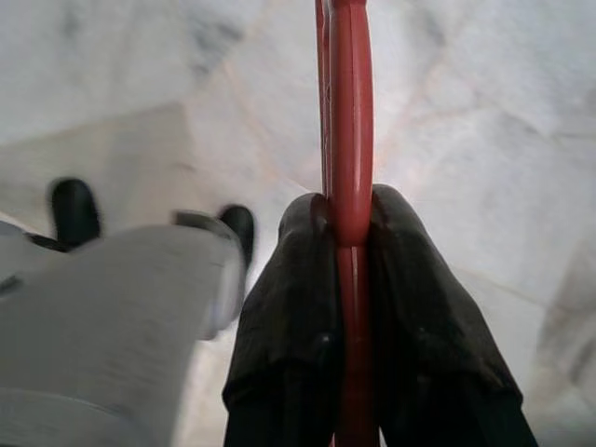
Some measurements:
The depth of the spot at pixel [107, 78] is 58 centimetres.
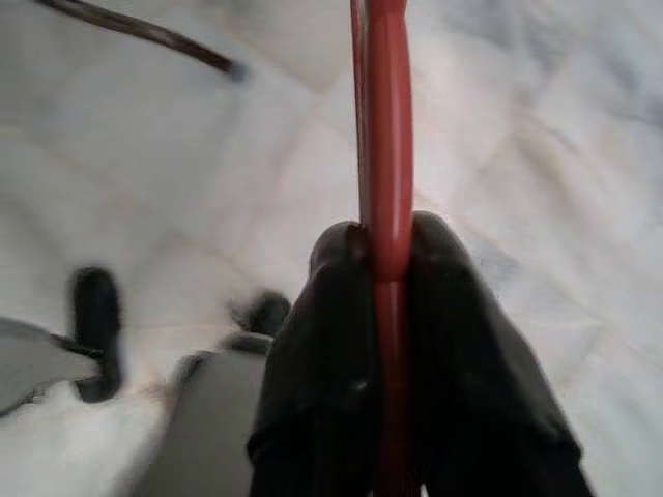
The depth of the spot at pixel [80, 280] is 56 centimetres.
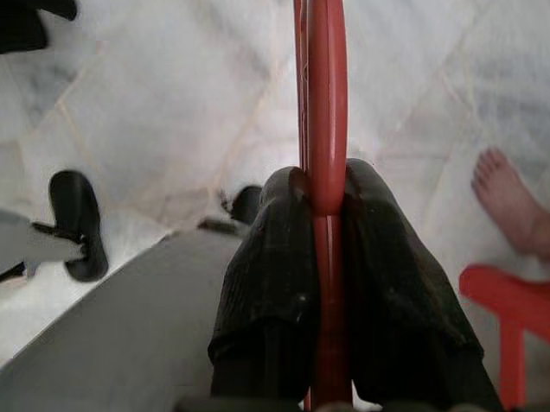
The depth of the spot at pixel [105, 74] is 57 centimetres.
